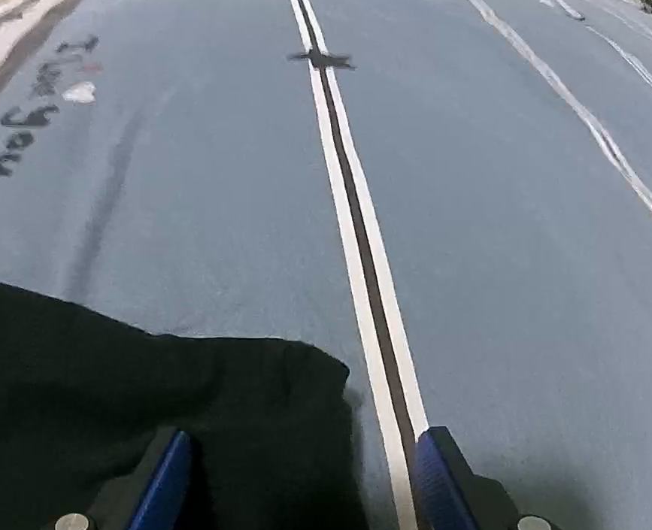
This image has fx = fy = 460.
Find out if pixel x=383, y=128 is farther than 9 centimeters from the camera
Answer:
Yes.
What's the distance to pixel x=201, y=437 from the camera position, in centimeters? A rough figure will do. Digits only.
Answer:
11
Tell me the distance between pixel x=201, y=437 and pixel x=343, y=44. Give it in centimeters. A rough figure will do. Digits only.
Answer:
28
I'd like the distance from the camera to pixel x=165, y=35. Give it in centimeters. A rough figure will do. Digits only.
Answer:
31
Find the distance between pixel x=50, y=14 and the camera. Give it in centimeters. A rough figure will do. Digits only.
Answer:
39
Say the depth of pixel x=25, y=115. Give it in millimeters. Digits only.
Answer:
240
